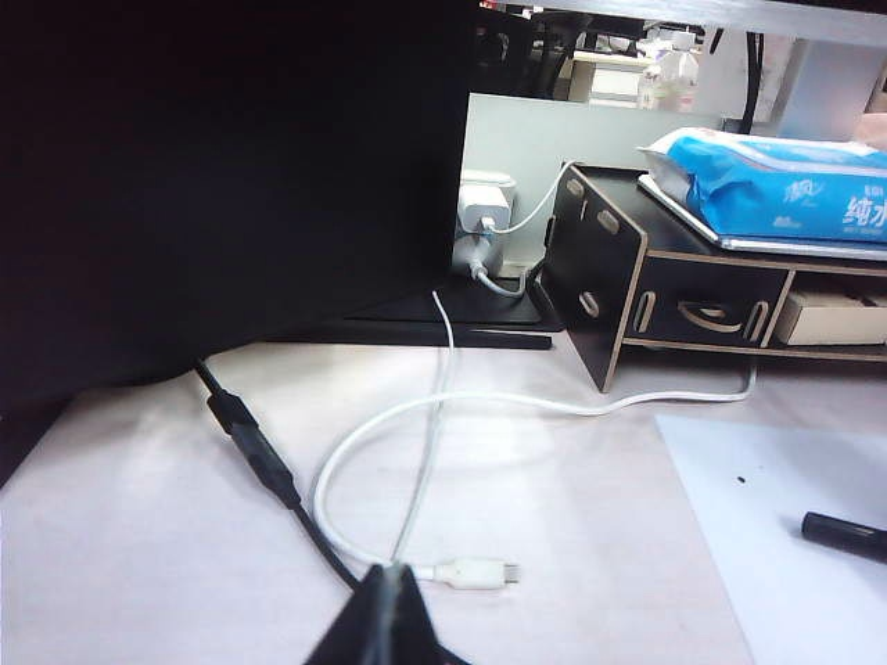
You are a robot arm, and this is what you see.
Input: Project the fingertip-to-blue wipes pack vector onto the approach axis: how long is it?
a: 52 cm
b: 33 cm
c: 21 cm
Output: b
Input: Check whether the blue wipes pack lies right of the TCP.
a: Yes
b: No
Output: a
